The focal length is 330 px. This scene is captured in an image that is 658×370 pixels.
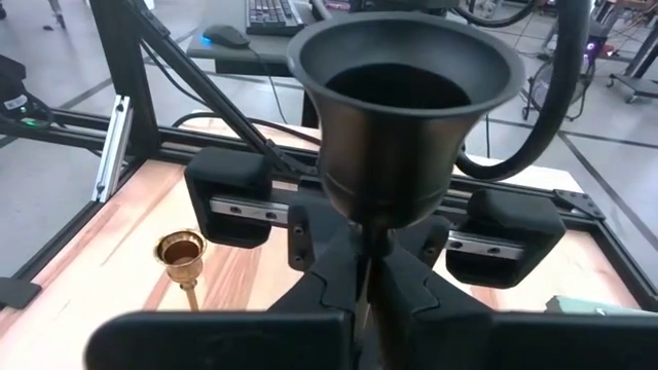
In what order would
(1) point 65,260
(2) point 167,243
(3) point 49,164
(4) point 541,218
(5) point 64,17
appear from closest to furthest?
(4) point 541,218
(2) point 167,243
(1) point 65,260
(3) point 49,164
(5) point 64,17

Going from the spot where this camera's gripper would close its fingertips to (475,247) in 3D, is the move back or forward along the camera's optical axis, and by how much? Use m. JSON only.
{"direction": "forward", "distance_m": 0.071}

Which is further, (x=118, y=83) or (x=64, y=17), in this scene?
(x=64, y=17)

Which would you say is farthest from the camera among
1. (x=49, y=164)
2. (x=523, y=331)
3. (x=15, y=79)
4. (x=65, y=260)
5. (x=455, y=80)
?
(x=49, y=164)

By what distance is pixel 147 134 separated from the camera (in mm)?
504

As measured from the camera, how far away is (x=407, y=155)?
0.211 feet

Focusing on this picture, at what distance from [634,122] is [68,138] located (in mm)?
4200

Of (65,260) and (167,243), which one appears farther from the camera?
(65,260)

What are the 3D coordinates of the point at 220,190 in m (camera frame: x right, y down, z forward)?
(-0.062, 0.002, 0.188)

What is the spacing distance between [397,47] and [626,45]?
567.2 centimetres

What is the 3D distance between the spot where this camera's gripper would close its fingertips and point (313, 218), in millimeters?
47

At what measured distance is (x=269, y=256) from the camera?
0.42 m

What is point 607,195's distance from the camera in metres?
2.14

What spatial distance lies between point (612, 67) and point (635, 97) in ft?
2.40

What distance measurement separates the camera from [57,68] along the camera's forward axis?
8.004ft

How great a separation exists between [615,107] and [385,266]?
4459 mm

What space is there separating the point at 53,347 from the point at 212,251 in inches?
6.55

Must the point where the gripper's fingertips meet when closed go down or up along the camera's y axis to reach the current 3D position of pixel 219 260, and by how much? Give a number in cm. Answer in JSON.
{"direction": "down", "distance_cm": 6.9}

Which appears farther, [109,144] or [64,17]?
[64,17]

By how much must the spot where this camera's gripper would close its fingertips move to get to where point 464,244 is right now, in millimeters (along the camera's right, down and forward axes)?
(61, 12, 71)

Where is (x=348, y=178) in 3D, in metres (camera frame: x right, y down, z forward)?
(0.004, -0.002, 0.073)

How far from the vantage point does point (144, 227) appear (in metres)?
0.42

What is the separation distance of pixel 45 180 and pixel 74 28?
2.35 meters

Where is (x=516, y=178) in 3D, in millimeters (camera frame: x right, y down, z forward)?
(337, -17, 605)

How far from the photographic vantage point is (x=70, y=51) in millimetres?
2687

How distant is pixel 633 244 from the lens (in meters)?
1.81

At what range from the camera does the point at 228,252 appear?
0.41 metres
